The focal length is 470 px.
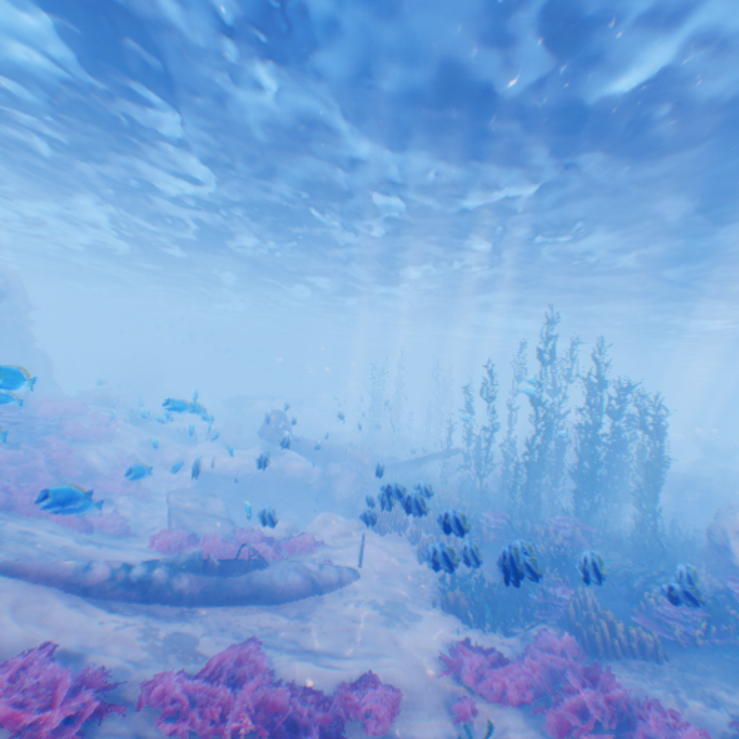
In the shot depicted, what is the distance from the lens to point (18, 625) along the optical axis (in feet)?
23.6

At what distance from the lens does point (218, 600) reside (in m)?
10.3

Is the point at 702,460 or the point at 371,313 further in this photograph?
the point at 371,313

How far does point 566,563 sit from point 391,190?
45.7 ft

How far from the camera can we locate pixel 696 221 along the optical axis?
56.1 feet

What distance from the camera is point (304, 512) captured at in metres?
25.2

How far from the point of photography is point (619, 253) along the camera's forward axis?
70.3 feet

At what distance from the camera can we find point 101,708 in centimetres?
610

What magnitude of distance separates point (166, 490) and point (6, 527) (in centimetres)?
1287

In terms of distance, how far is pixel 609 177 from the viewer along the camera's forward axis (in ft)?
48.5

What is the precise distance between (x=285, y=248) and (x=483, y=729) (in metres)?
25.2

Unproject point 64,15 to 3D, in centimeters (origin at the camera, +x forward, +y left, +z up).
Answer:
(1106, 683, 796)

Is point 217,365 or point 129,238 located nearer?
point 129,238

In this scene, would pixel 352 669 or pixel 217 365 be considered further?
pixel 217 365

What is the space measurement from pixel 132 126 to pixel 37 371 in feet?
80.4

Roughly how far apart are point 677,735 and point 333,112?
15077 millimetres

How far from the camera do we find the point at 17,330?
3111 cm

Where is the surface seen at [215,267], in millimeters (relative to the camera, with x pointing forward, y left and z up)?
(36123, 11428, 7606)

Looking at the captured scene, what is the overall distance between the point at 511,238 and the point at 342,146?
9.64 meters

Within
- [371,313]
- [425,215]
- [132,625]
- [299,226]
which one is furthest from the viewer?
[371,313]

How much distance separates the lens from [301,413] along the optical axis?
46.7 m

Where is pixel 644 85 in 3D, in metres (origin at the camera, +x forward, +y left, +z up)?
(10.54, -6.19, 6.38)

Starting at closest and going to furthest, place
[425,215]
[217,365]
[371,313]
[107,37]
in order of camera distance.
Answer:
[107,37] < [425,215] < [371,313] < [217,365]
